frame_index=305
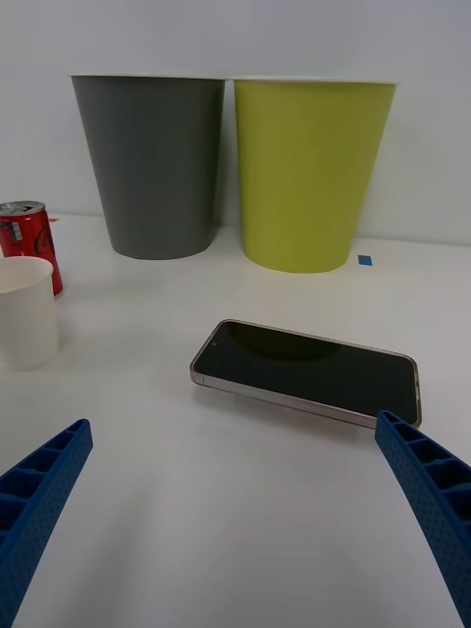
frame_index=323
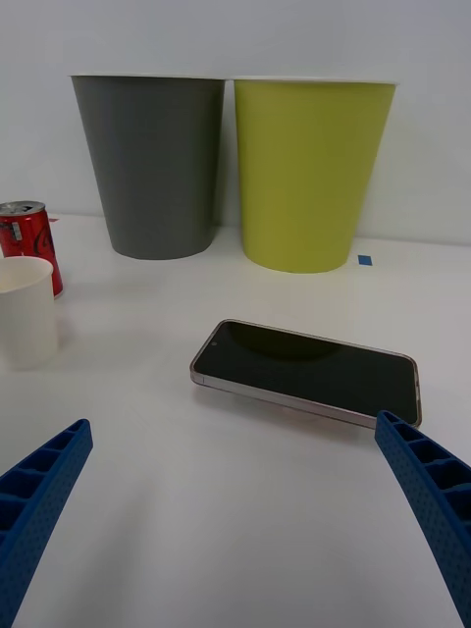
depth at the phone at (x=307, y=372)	0.284 m
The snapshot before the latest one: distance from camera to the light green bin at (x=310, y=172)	0.449 m
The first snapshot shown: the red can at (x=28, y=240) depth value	0.397 m
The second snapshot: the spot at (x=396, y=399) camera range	0.261 m
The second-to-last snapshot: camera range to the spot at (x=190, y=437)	0.278 m
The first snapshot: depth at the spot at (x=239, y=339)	0.317 m
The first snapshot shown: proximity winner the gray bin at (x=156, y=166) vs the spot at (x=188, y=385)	the spot at (x=188, y=385)
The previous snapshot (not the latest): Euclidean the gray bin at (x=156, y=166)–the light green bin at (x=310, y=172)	0.190 m
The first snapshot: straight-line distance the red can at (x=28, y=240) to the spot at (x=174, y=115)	0.218 m
